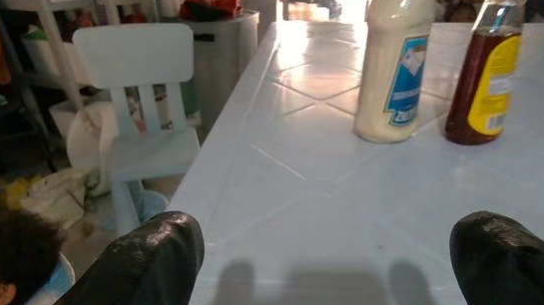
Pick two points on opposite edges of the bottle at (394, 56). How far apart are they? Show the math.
True span ≈ 4.6 cm
Opposite edges: (365, 54), (425, 60)
Span in pixels = sqrt((425 - 365)^2 + (60 - 54)^2) = 60 px
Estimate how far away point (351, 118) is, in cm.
39.2
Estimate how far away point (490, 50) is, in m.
0.298
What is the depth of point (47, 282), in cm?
78.0
